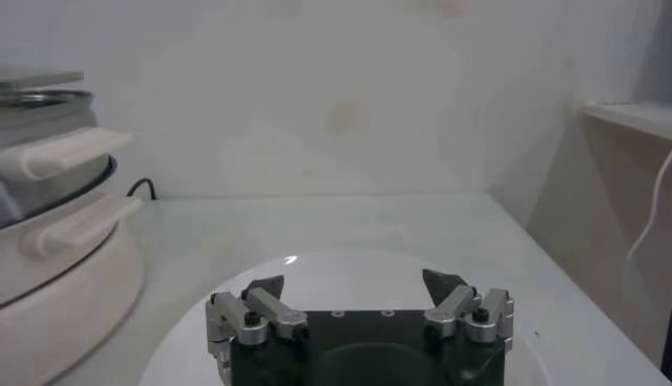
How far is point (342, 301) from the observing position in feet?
1.23

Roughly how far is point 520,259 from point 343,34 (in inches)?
15.85

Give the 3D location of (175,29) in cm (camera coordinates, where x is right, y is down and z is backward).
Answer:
(-24.3, -25.3, -51.2)

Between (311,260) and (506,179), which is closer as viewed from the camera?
(311,260)

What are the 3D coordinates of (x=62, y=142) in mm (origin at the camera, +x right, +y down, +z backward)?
(-211, -44, -262)

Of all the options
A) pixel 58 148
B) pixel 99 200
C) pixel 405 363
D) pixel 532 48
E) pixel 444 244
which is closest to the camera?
pixel 405 363

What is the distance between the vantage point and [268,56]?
0.53m

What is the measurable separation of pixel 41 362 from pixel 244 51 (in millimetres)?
446

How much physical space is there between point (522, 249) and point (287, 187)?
387mm

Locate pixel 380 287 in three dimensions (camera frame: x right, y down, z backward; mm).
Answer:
(47, 99, -387)

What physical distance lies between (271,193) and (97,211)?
0.35 meters

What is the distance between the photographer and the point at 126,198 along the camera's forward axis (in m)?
0.33

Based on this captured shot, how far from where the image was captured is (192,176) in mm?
616

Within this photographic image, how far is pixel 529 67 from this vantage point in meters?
0.54

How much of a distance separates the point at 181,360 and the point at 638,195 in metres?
0.78

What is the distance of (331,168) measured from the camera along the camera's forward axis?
2.002ft

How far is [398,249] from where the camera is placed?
0.47 metres

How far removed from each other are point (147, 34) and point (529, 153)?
2.131ft

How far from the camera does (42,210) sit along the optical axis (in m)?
0.27

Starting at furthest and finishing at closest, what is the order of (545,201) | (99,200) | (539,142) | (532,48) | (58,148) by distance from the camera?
1. (545,201)
2. (539,142)
3. (532,48)
4. (99,200)
5. (58,148)

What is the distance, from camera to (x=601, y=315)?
350mm

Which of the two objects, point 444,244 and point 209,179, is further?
point 209,179
